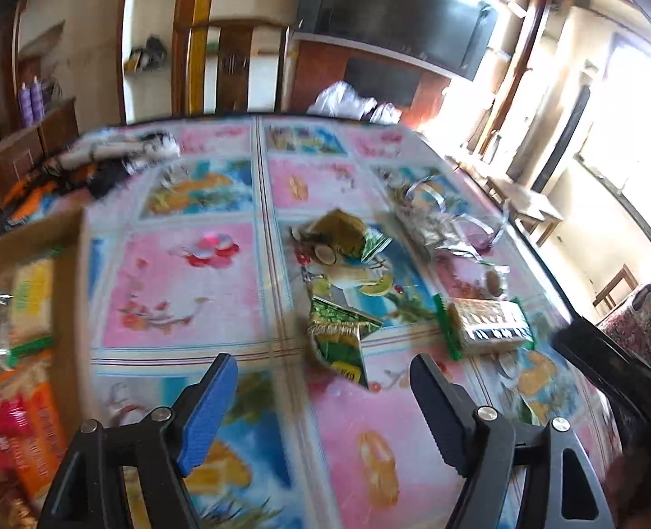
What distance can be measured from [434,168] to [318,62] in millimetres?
1258

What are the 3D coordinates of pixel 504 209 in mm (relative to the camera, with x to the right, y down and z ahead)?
(294, -96, 383)

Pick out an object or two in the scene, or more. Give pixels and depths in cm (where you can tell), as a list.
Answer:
- clear crinkled pack (439, 222)
- coconut-print pack (335, 240): 25.4 cm
- green packet (339, 339): 16.5 cm
- cardboard box (69, 249)

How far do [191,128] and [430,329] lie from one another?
491 mm

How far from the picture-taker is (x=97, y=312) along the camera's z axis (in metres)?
0.16

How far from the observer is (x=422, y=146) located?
18.92 inches

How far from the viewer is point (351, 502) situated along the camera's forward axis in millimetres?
118

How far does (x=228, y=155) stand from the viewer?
355mm

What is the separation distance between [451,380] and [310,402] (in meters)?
0.11

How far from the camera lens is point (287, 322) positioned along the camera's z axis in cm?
19.7

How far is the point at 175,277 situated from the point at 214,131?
32.5cm

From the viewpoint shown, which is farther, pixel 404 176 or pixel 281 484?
pixel 404 176

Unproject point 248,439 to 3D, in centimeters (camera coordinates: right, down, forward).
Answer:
(-4.6, 10.3, 13.6)

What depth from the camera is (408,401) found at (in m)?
0.17

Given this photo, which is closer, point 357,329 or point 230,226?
point 357,329

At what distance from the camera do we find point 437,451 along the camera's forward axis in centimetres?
14.7

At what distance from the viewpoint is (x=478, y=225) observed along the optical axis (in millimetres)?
295
